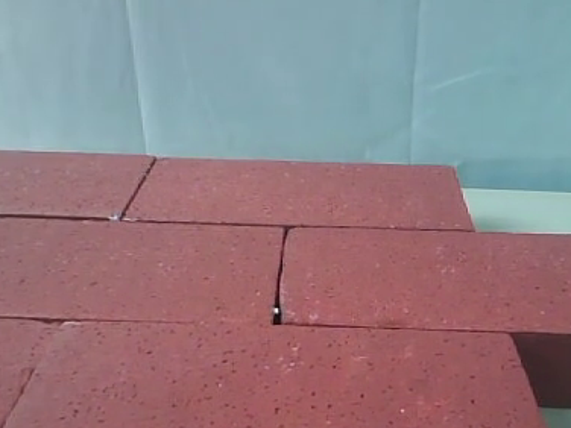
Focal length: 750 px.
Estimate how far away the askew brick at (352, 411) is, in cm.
33.8
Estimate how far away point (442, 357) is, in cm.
37.2
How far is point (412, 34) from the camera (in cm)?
63.0
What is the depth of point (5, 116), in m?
0.713
